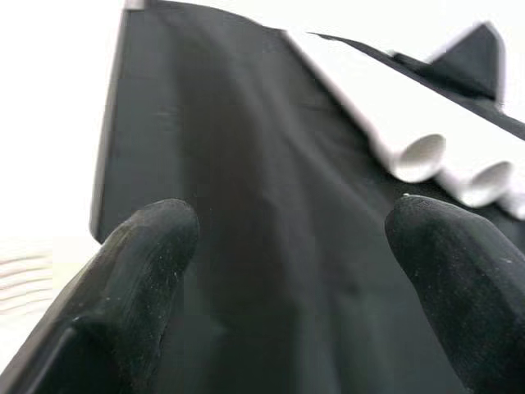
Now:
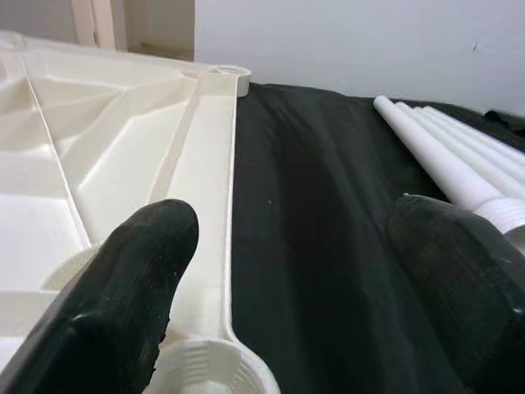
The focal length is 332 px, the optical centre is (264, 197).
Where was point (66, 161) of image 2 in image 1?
out of view
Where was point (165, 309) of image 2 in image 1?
on the gripper
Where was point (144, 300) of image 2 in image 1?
on the gripper
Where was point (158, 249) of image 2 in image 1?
on the gripper
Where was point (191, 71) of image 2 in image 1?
out of view
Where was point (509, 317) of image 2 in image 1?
on the gripper
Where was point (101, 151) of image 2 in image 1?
out of view
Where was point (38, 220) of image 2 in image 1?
out of view
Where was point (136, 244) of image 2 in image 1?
on the gripper
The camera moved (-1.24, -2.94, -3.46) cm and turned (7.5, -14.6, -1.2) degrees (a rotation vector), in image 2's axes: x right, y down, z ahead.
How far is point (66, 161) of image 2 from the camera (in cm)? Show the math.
Same point in image 1: out of view, so can't triangulate
Estimated depth ≈ 25.0 cm
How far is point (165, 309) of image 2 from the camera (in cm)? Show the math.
Same point in image 1: it moves with the camera, so can't triangulate
Estimated depth ≈ 7.6 cm
